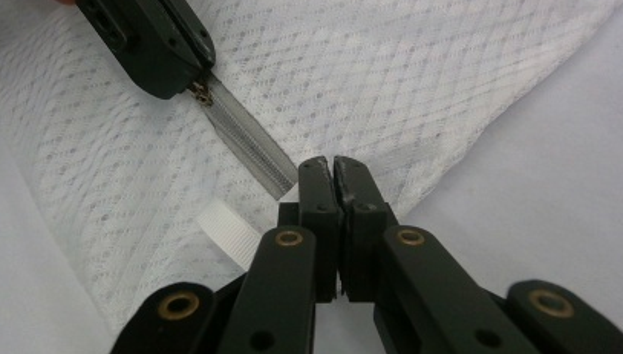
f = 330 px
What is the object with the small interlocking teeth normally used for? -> Fastening fabric edges together
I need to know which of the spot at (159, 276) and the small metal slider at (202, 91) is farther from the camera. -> small metal slider at (202, 91)
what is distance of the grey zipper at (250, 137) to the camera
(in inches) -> 5.1
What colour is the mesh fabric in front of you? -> White
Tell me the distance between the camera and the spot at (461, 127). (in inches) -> 4.7
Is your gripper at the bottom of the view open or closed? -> Closed, or very nearly
